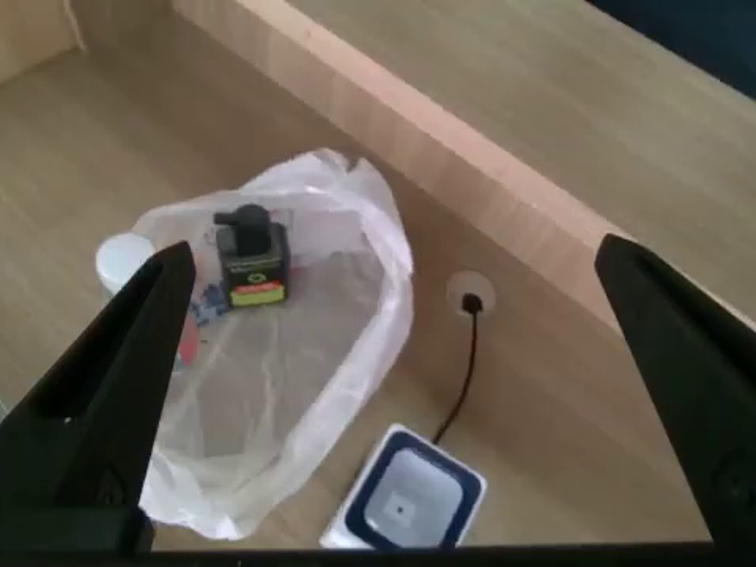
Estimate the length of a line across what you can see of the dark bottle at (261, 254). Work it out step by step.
Actual size ≈ 6.0 cm
Edges: (219, 259), (288, 251)
Apparent size = √((288 - 219)² + (259 - 251)²) = 69 px
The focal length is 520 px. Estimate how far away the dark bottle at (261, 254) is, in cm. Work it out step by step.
Depth = focal length × actual size / apparent size = 520 × 6.0 / 69 = 45.2 cm
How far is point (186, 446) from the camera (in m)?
0.464
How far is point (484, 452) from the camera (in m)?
0.496
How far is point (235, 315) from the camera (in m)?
0.520
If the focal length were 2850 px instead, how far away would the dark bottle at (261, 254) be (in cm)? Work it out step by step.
Depth = focal length × actual size / apparent size = 2850 × 6.0 / 69 = 247.8 cm
